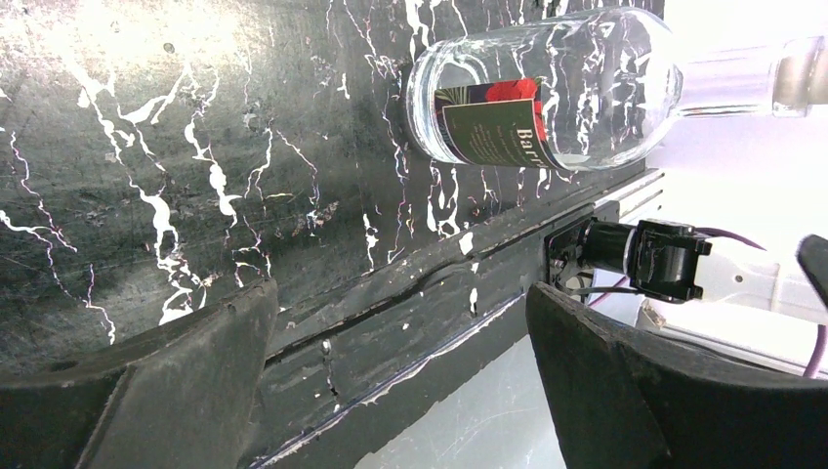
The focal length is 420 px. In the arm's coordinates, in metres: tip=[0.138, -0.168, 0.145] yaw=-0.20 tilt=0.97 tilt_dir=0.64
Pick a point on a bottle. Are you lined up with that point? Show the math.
Bottle: at (561, 93)
Spot straight below the gripper: (240, 233)
Offset right in the picture ≈ 0.128 m
Offset up in the picture ≈ 0.077 m
Picture right, in the arm's axes = (cos(yaw), sin(yaw)) = (cos(-0.20), sin(-0.20)) = (0.980, -0.199)
Picture up, in the arm's axes = (-sin(yaw), cos(yaw)) = (0.199, 0.980)
Move = offset right × picture right + offset up × picture up = 0.128 × (0.980, -0.199) + 0.077 × (0.199, 0.980) = (0.141, 0.050) m
Goal = tip + move = (0.138, -0.168) + (0.141, 0.050) = (0.279, -0.118) m
Length of the move = √(0.141² + 0.050²) = 0.150 m
Lined up (within 0.02 m)? 0.150 ≥ 0.02, so no
